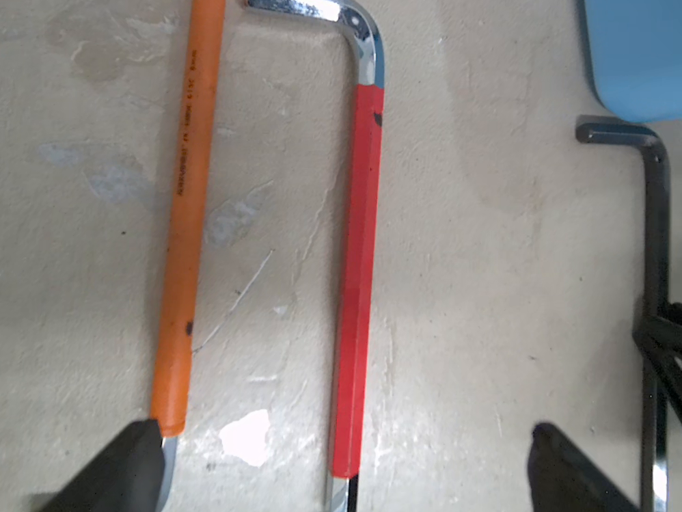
[request] Cutting the photo along a vertical line between the orange hex key at (x=193, y=161) and the red hex key at (x=361, y=247), which half, right or left, would the orange hex key at (x=193, y=161) end up in?
(A) right
(B) left
[reply] B
[request] Pushing the orange hex key at (x=193, y=161) away from the red hex key at (x=361, y=247): right or left, camera view?
(A) right
(B) left
[reply] B
[request] Scanning the photo from top to bottom, which of the orange hex key at (x=193, y=161) or the red hex key at (x=361, y=247) would you reach first?
(A) the orange hex key
(B) the red hex key
[reply] A
